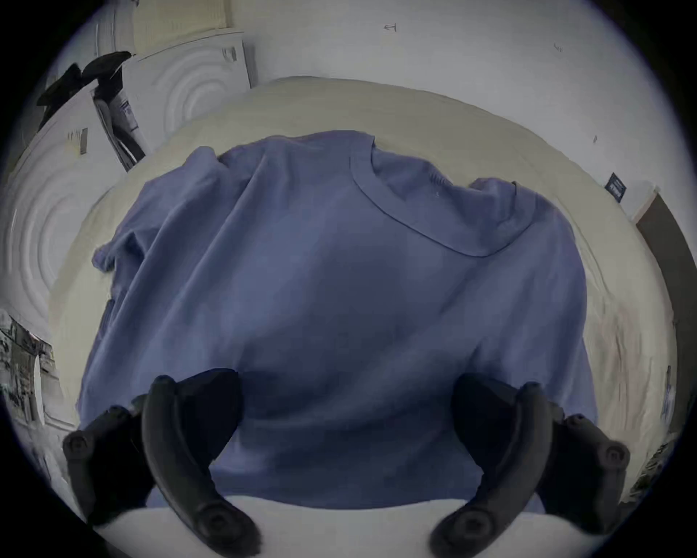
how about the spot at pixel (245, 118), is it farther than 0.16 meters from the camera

yes

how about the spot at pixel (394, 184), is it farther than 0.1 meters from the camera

yes

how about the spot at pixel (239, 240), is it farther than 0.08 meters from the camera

yes

